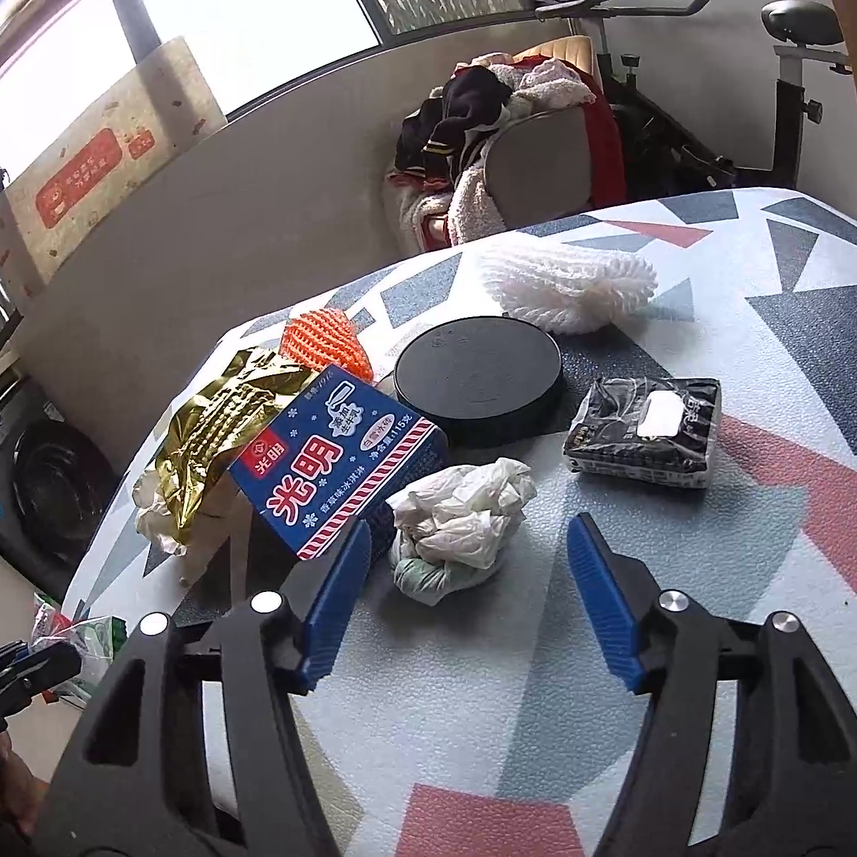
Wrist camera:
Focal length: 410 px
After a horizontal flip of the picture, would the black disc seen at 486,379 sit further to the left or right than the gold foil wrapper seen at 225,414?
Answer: left
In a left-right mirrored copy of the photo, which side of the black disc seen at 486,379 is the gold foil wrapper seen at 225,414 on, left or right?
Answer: right
